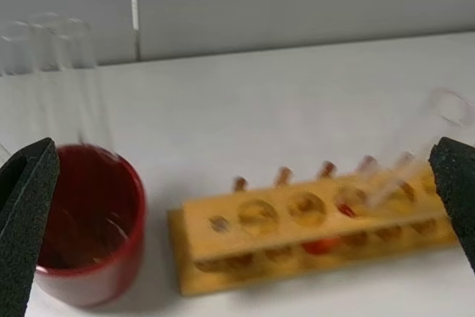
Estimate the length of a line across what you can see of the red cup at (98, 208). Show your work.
Actual size ~ 10.0 cm
Endpoints: (81, 306), (108, 155)
Apparent size = sqrt((108 - 81)**2 + (306 - 155)**2) = 153 px
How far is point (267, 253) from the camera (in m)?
0.349
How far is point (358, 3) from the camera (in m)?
0.433
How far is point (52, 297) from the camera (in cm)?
33.3
